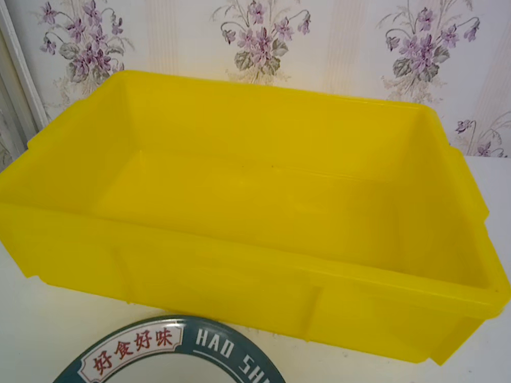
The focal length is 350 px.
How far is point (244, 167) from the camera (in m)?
0.437
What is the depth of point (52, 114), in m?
0.508
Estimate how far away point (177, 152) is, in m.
0.455
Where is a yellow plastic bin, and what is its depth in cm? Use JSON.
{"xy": [287, 211], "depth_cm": 38.5}
